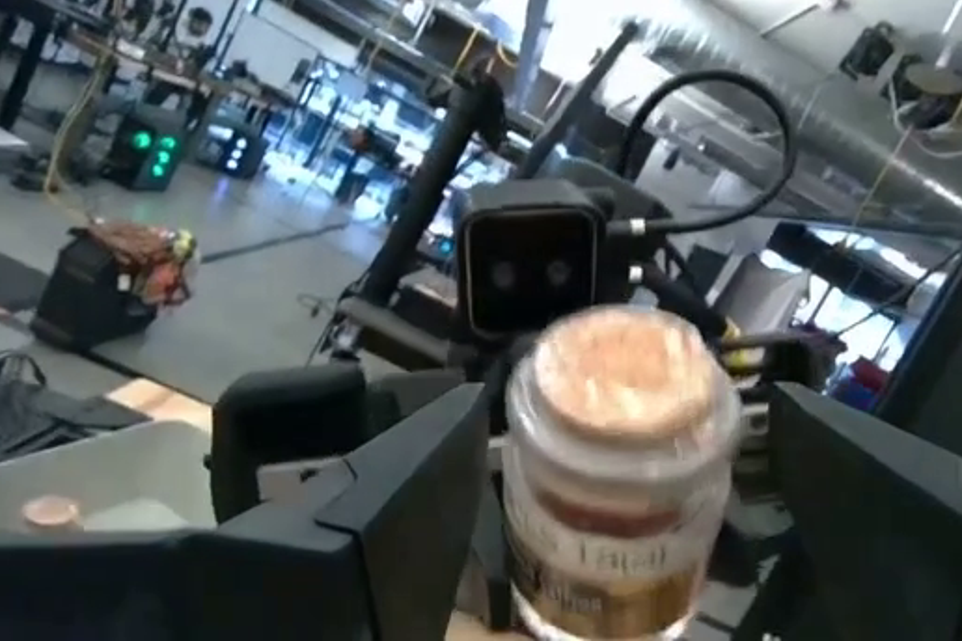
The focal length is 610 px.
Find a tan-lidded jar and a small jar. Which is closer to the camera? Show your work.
Tan-lidded jar: at (49, 511), depth ≈ 38.9 cm
Small jar: at (625, 425), depth ≈ 8.6 cm
Compare the depths: 8.6 < 38.9
Closer to the camera: small jar
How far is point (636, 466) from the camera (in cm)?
8.6
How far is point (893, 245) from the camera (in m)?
4.491
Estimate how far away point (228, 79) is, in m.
4.519
